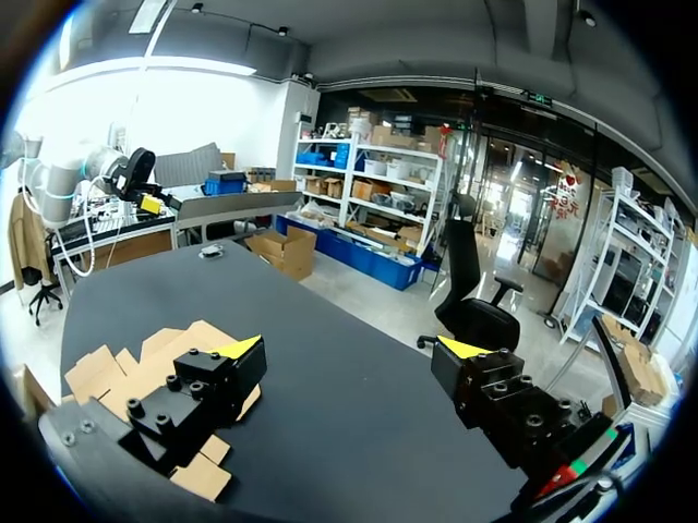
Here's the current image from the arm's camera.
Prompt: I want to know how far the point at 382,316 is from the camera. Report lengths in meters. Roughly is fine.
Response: About 1.8 metres.

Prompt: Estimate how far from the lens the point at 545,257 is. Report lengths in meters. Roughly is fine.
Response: About 3.2 metres.

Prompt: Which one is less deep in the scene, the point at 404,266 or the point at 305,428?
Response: The point at 305,428.

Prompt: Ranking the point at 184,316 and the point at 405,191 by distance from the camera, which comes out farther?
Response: The point at 405,191.

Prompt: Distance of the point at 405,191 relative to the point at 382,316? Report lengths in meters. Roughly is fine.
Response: About 1.7 metres.

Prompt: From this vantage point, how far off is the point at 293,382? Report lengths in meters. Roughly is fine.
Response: About 0.3 metres.

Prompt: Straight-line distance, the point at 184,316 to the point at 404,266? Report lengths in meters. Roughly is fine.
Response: About 2.0 metres.

